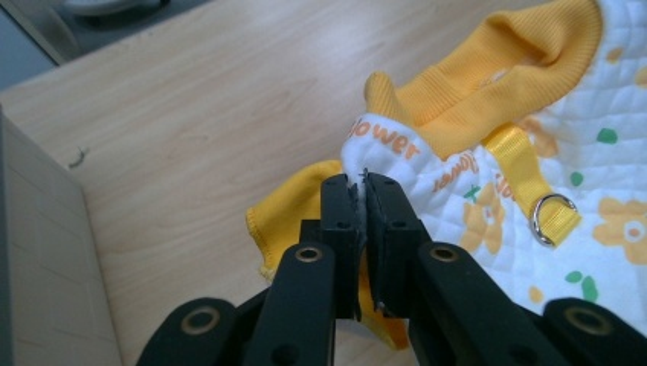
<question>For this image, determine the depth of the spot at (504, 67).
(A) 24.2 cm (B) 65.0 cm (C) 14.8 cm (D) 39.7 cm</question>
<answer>C</answer>
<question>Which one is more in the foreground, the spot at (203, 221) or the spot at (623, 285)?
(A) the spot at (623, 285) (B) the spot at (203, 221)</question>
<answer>A</answer>
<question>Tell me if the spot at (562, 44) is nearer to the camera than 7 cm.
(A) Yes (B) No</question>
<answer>B</answer>
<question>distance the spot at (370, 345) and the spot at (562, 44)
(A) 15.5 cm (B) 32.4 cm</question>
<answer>A</answer>
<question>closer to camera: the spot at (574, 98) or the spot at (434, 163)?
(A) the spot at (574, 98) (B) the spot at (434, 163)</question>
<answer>B</answer>
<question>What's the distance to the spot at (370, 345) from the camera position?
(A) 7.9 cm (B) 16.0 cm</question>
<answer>B</answer>
